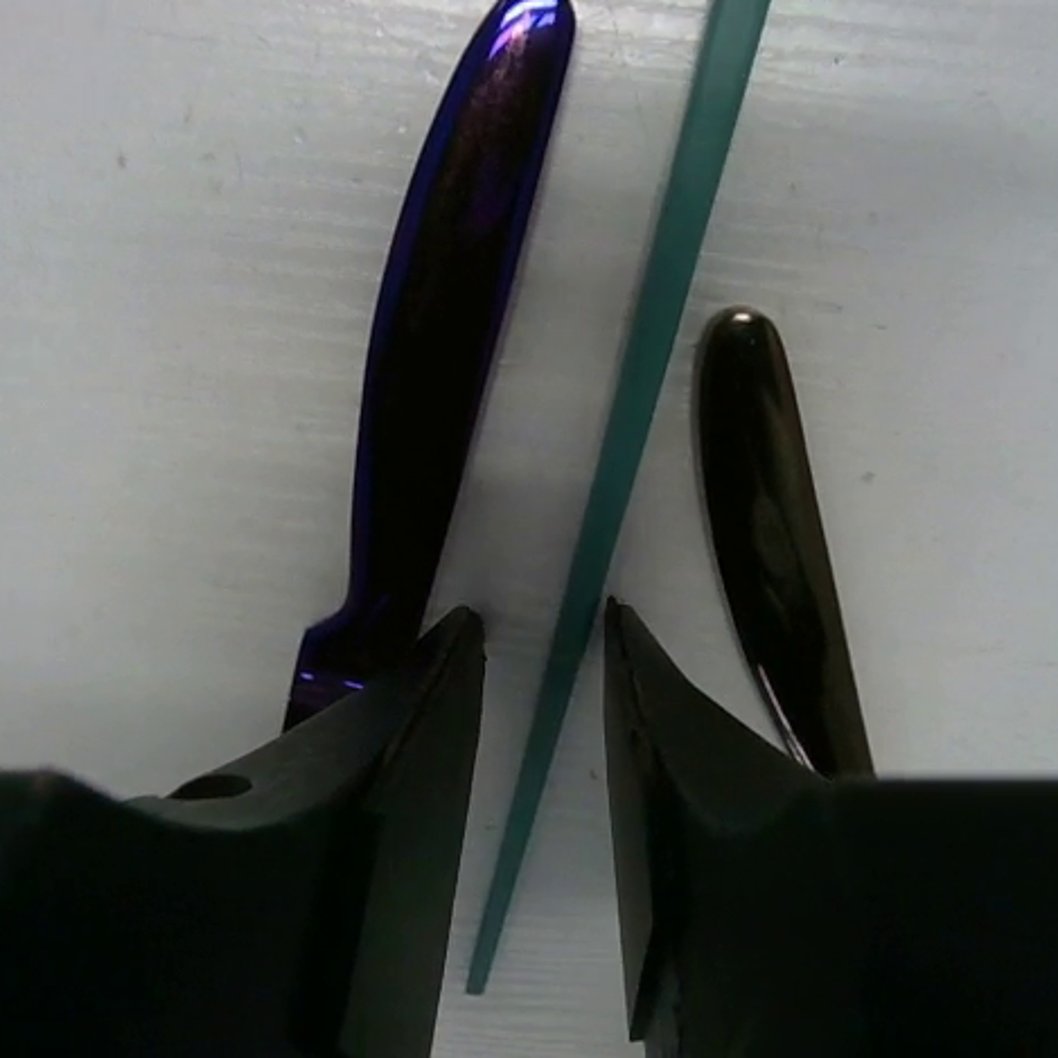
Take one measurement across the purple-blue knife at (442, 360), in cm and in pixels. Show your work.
Real size: about 1.8 cm
Opposite edges: (369, 342), (489, 373)
Apparent size = sqrt((489 - 369)^2 + (373 - 342)^2) = 124 px
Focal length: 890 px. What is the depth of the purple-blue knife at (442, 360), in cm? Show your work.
Distance from the camera = focal length * real size / apparent size = 890 * 1.8 / 124 = 12.9 cm
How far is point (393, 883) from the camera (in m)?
0.09
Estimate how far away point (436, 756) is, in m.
0.11
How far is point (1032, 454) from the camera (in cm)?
13.7
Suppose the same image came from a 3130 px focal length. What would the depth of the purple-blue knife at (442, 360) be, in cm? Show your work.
Distance from the camera = focal length * real size / apparent size = 3130 * 1.8 / 124 = 45.4 cm
